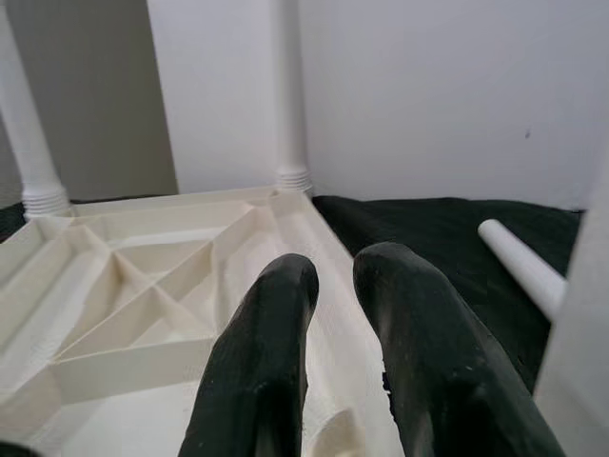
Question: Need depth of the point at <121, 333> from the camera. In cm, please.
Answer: About 30.0 centimeters

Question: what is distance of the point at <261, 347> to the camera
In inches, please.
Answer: About 2.5 inches

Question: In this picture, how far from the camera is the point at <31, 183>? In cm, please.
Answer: About 51.2 centimeters

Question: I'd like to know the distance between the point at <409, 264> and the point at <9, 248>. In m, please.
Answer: About 0.515 meters

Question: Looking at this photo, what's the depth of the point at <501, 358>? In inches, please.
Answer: About 2.5 inches

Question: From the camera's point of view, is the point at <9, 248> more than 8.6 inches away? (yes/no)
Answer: Yes

